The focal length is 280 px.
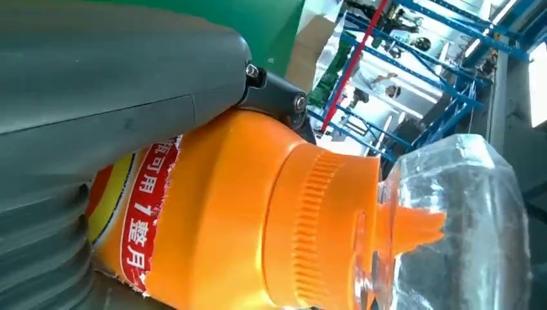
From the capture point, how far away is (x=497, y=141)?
2.45m

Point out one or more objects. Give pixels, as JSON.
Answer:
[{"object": "bottle", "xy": [226, 214]}]
